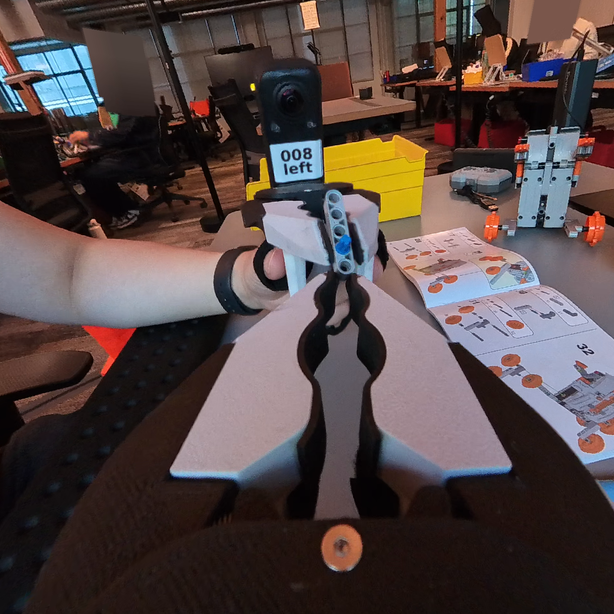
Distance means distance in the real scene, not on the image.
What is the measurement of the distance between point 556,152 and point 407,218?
8.98 inches

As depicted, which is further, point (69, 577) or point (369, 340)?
point (369, 340)

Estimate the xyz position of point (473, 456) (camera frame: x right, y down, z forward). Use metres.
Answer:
(0.032, 0.029, 0.063)

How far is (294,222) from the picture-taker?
17.4 centimetres

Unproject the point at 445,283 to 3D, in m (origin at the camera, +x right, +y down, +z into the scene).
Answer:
(0.150, -0.026, 0.355)

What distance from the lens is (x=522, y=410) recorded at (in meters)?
0.070

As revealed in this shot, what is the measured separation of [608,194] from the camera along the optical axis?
490mm

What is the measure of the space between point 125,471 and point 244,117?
225.9 centimetres

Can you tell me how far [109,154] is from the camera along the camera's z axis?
3.257m

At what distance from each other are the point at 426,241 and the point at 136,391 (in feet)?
1.288

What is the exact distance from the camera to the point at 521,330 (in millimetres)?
286

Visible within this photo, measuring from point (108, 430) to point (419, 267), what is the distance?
34.0cm

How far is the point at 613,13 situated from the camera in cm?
438.3

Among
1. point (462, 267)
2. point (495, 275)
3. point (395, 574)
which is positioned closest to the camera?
point (395, 574)

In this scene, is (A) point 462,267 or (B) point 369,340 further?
(A) point 462,267

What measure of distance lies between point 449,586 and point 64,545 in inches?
2.28

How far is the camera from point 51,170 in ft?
7.781

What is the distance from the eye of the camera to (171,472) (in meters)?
0.068

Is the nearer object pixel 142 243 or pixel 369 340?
pixel 369 340

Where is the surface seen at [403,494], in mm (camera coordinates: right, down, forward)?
(21, 40, 72)

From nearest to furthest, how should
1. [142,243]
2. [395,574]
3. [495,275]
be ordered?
[395,574] < [495,275] < [142,243]

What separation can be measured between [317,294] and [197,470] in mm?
65

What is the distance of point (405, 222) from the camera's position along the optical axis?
55.7 cm
